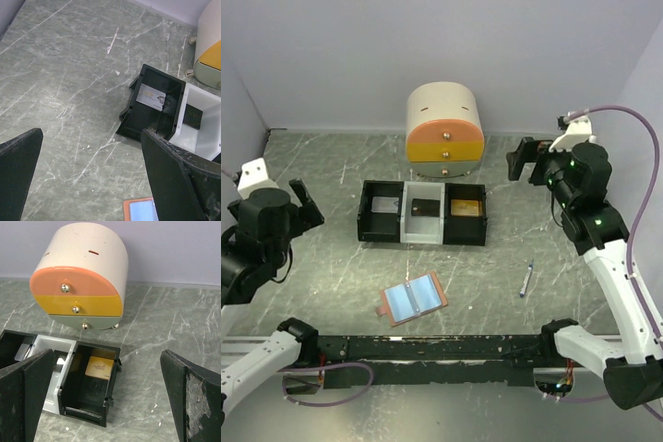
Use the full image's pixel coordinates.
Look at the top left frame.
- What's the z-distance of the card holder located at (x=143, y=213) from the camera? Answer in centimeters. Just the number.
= 41.8
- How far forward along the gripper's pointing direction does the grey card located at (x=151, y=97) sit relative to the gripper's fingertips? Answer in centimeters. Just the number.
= 27.7
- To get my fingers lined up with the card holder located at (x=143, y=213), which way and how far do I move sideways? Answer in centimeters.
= 10.3 to the right
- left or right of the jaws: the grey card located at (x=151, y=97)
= right
